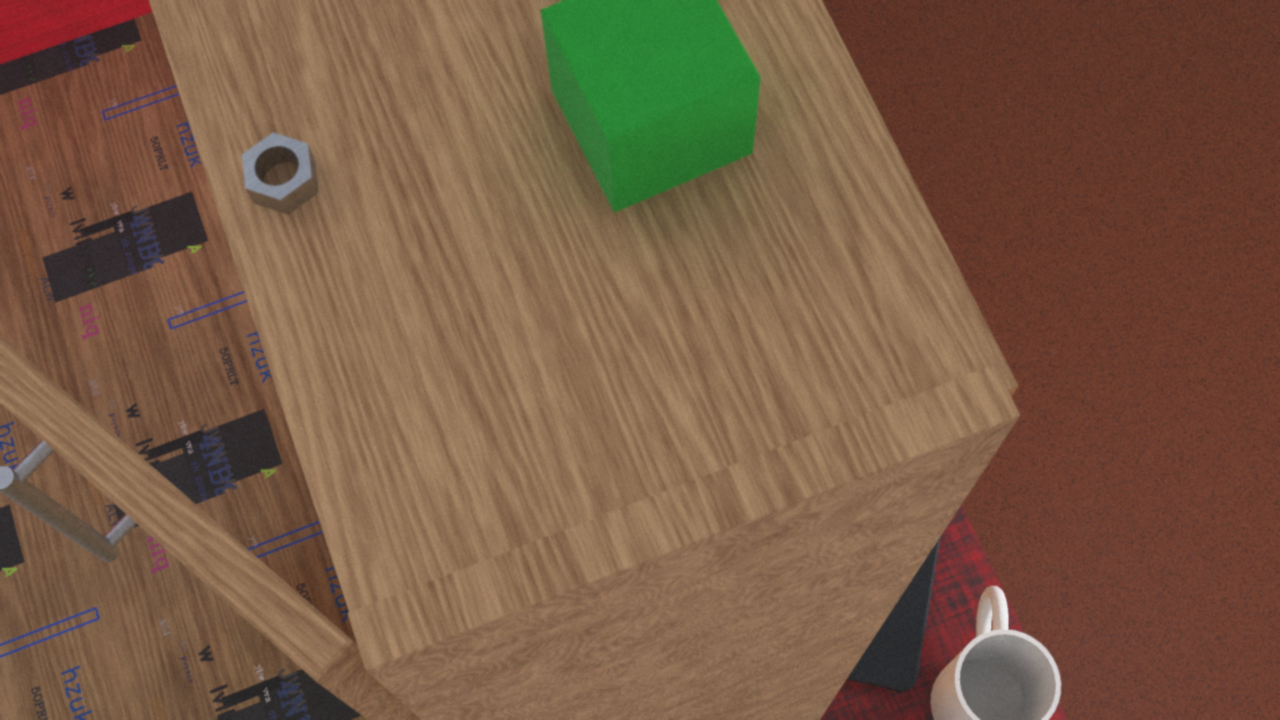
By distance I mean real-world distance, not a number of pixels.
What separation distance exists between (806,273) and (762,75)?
0.07m

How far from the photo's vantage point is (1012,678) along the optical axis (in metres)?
1.07

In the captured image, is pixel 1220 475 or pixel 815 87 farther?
pixel 1220 475

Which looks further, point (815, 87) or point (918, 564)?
point (918, 564)

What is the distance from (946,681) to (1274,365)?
1.25 metres

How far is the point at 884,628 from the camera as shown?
1.08m

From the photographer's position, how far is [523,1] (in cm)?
47.9

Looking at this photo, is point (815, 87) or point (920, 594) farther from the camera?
point (920, 594)

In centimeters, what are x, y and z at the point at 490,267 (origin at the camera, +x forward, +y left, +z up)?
(44.8, 4.3, 2.7)

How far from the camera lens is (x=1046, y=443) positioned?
2034 mm

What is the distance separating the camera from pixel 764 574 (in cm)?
49.6

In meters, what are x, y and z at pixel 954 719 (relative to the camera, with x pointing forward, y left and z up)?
(1.007, -0.204, -0.233)

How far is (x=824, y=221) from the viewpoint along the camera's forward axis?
0.45 m

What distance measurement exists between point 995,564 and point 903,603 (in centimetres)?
94.0

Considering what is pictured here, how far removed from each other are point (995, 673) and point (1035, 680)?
0.05 m

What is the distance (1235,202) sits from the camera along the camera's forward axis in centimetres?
215.1

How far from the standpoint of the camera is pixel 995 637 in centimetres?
99.5
